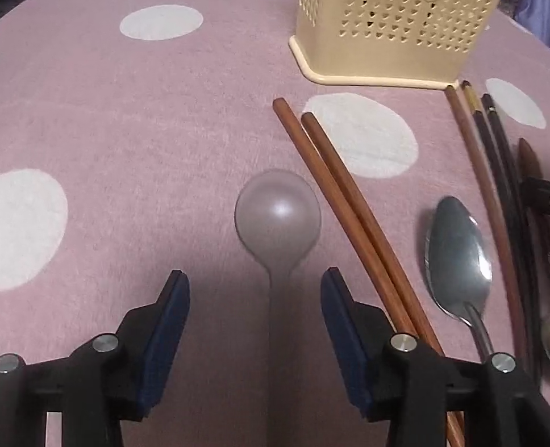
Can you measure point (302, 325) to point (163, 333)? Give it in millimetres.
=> Close to 60 millimetres.
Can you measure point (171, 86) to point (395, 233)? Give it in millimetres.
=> Close to 153 millimetres.
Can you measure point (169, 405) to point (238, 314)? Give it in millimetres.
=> Close to 44 millimetres.
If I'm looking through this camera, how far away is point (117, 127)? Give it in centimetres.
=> About 17.2 centimetres.
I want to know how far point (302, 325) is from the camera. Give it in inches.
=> Point (302, 325) sits about 5.1 inches away.
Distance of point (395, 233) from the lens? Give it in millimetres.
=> I'd estimate 158 millimetres.
